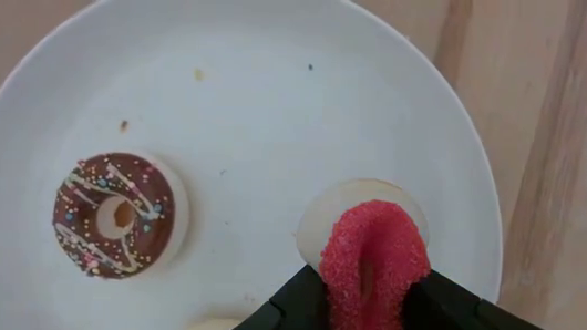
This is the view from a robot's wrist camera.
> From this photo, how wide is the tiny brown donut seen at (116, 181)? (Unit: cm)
The tiny brown donut seen at (116, 181): about 4.5 centimetres.
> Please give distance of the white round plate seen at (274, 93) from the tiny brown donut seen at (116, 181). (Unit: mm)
They're about 67 millimetres apart.
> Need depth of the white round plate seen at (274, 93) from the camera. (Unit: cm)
About 14.3 centimetres from the camera.
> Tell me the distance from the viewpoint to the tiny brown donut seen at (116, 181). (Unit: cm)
Close to 12.6 centimetres.
